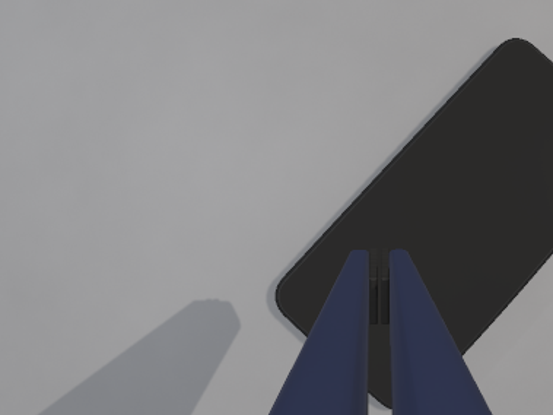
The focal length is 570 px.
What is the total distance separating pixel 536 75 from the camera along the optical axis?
0.213 meters

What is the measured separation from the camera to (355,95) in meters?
0.235

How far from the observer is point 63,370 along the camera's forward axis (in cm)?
25.1

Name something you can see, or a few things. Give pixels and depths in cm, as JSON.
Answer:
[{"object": "phone", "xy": [473, 199], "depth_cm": 21.5}]

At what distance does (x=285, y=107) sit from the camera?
0.240 m

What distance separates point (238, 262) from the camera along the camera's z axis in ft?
0.783

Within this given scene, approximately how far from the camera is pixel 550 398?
0.690ft
